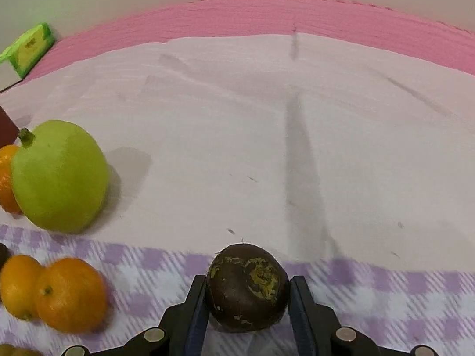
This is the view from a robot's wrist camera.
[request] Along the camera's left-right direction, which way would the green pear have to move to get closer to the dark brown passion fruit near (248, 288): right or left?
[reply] right
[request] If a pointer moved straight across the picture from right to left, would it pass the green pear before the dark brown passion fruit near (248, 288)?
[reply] no
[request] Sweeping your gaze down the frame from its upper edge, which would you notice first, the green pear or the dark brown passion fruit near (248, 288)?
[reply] the green pear
